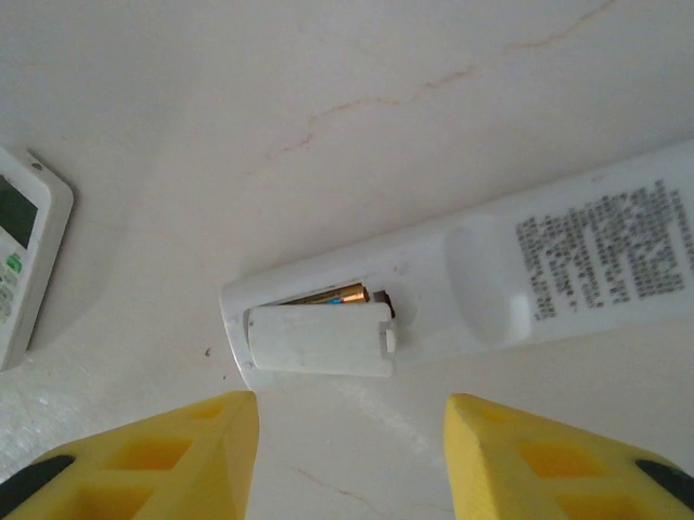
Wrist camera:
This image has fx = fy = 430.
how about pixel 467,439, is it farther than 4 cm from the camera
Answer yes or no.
Yes
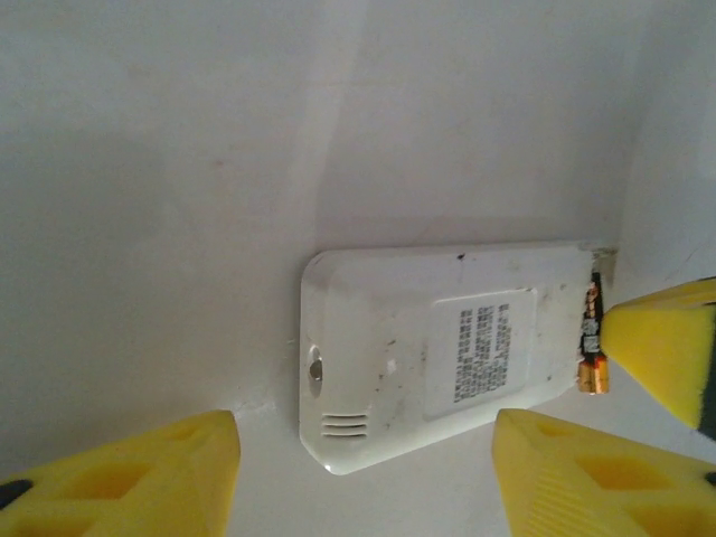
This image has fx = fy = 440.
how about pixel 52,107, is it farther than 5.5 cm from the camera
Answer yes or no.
Yes
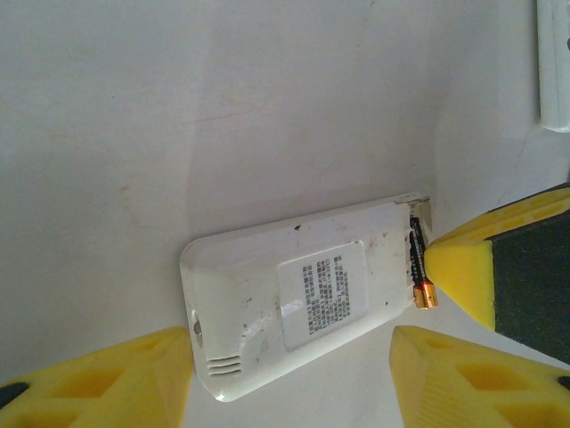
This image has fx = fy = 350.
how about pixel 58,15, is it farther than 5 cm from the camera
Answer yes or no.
Yes
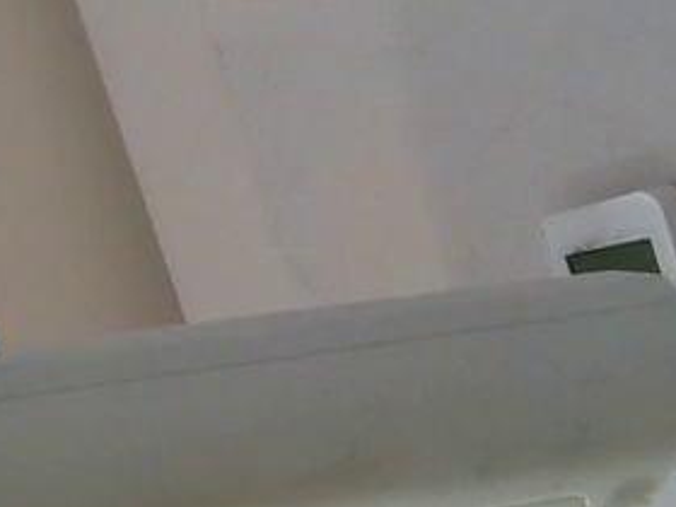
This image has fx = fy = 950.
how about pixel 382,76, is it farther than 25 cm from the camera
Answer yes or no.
Yes
